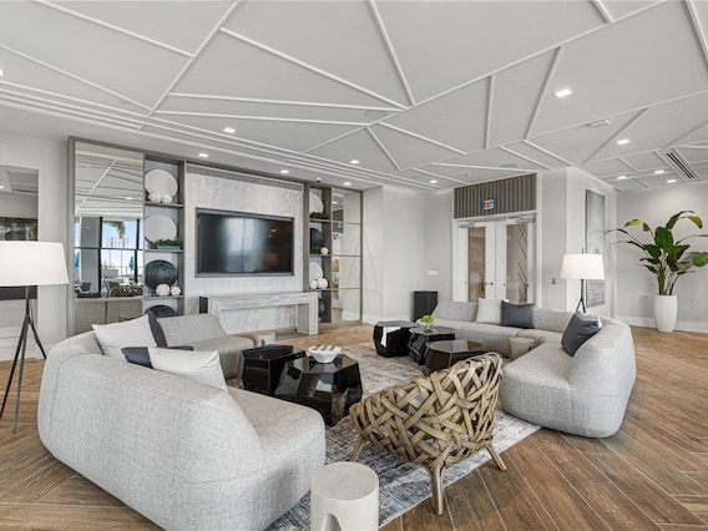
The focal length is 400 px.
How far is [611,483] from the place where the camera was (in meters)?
2.29

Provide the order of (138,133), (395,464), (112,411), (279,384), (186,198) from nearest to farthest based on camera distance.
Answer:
(112,411) < (395,464) < (279,384) < (138,133) < (186,198)

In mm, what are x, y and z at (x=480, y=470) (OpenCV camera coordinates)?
(780, 1262, 2427)

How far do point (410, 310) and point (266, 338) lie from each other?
5011 millimetres

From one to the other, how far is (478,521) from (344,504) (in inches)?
34.3

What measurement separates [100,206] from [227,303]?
2.17 m

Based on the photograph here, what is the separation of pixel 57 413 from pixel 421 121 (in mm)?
4115

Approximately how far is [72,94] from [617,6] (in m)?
4.58

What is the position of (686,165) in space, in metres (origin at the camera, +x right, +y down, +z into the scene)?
(5.32, -1.61, 6.27)

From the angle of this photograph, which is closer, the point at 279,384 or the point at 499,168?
the point at 279,384

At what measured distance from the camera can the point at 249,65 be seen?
3.24m

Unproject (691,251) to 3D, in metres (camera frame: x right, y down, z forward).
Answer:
(6.51, -0.28, 7.56)

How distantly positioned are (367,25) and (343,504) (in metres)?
2.81

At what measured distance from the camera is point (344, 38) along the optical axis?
112 inches

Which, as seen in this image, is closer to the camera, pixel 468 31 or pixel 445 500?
pixel 445 500

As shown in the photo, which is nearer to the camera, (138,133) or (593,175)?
(138,133)

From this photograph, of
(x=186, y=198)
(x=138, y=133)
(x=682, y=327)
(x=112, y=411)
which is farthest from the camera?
(x=682, y=327)

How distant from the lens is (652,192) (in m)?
8.04

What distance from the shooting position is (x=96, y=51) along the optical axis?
3061mm

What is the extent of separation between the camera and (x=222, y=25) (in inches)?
107

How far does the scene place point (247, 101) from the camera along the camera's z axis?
3.96 meters

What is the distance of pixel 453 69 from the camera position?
3.26m

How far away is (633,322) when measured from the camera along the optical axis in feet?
27.0
